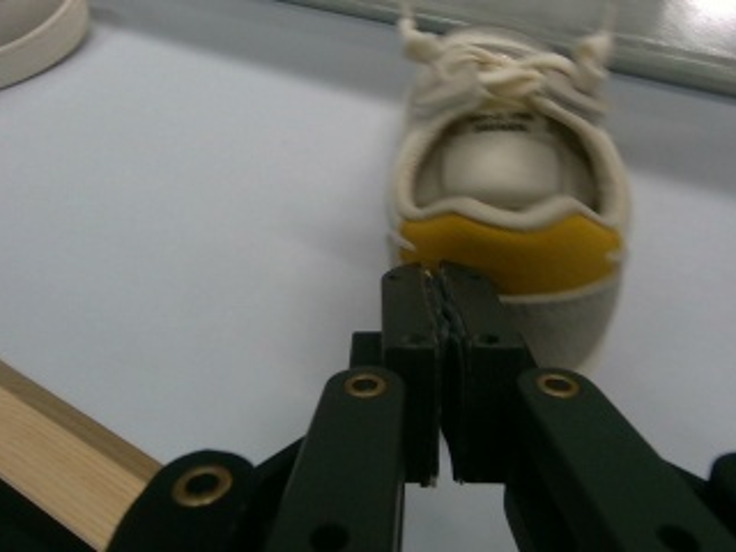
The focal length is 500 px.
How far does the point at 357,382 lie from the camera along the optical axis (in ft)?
0.24

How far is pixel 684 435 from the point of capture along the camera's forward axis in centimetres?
13.6

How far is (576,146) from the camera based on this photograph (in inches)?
5.12

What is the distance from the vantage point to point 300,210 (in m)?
0.20

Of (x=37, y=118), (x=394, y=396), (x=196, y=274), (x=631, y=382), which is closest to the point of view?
(x=394, y=396)

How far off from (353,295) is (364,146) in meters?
0.08

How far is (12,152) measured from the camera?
9.54 inches

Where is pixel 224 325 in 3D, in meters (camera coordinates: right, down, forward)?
(-0.049, 0.017, 0.174)

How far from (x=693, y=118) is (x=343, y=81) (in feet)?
0.52

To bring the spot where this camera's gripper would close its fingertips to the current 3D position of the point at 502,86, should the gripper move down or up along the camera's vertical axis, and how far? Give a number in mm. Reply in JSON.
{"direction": "up", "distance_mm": 57}

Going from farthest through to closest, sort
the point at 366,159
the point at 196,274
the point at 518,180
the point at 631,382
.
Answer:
the point at 366,159, the point at 196,274, the point at 631,382, the point at 518,180

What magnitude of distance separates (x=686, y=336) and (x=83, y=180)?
245mm

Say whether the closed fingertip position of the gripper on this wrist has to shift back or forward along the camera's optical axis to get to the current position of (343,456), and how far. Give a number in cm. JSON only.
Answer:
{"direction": "back", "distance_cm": 5.5}

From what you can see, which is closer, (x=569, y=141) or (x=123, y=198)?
(x=569, y=141)

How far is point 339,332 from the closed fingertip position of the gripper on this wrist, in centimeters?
6.1

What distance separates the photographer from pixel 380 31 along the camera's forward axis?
0.891 ft

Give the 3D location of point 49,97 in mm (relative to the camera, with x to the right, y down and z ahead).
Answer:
(-167, -93, 267)

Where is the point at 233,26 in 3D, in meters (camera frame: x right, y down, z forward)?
(-0.077, -0.144, 0.290)

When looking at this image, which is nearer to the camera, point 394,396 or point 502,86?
point 394,396

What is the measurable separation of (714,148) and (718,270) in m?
0.06

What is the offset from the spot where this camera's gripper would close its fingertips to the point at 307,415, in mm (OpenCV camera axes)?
(-32, 36, 40)

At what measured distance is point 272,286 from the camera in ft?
0.59

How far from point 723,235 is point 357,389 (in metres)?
0.17

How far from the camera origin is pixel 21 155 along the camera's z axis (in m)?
0.24

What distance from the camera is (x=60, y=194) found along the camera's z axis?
0.22 meters

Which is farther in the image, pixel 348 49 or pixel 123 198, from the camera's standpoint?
pixel 348 49

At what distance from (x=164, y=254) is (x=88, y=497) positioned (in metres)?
0.09
